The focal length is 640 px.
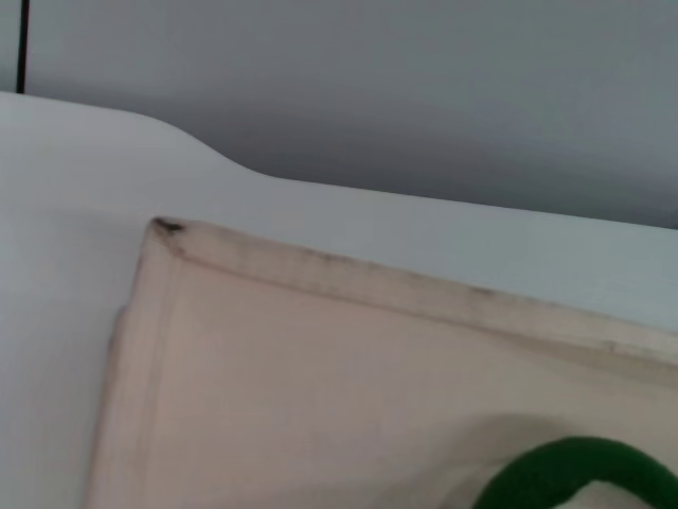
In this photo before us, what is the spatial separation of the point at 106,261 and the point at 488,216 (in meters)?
0.242

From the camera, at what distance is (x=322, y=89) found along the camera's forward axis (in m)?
0.438

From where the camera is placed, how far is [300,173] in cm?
48.6

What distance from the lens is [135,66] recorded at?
0.426m

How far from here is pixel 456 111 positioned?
45.0 centimetres

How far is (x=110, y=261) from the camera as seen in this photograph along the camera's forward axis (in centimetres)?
35.7

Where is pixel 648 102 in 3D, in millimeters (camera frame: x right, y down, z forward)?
(218, -107, 448)

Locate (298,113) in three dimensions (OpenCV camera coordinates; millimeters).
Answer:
(-24, -100, 451)

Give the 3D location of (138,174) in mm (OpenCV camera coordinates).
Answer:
(-115, -49, 386)

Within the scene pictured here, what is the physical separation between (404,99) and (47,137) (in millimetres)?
228

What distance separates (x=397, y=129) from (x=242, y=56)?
0.388 ft

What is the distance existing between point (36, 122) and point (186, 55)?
10.2 cm

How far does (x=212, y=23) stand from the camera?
0.409 m

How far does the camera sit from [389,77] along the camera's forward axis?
17.04 inches

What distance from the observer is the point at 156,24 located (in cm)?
40.9

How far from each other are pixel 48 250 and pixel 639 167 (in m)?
0.408

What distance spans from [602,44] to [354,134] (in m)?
0.171

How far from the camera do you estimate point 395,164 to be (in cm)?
48.0
